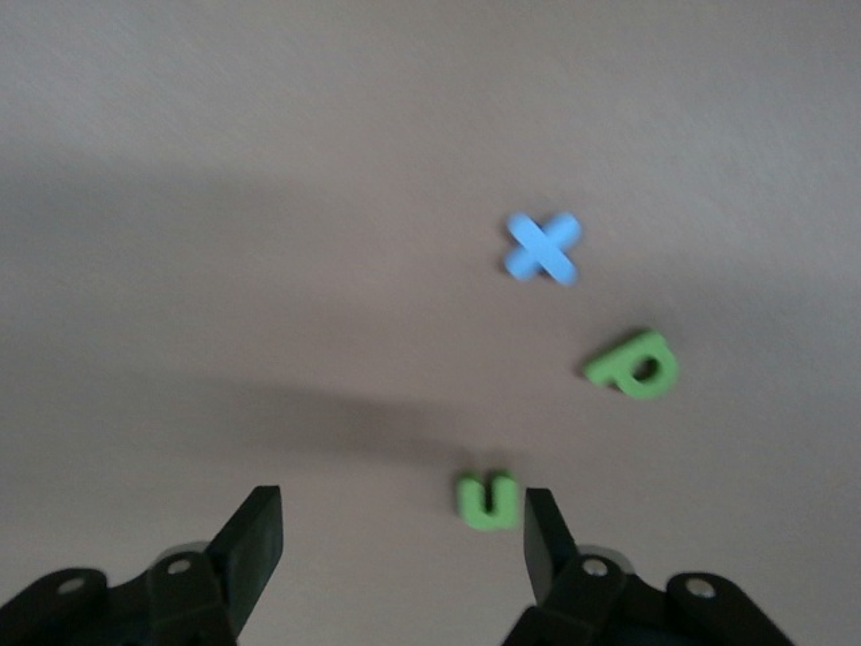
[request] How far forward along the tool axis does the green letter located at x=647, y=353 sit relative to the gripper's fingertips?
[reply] 0.039 meters
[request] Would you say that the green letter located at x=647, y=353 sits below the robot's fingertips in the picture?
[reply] no
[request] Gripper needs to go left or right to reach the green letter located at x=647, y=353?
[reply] right
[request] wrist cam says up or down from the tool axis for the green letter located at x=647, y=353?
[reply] up
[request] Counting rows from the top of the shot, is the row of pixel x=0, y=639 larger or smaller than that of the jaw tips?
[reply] larger
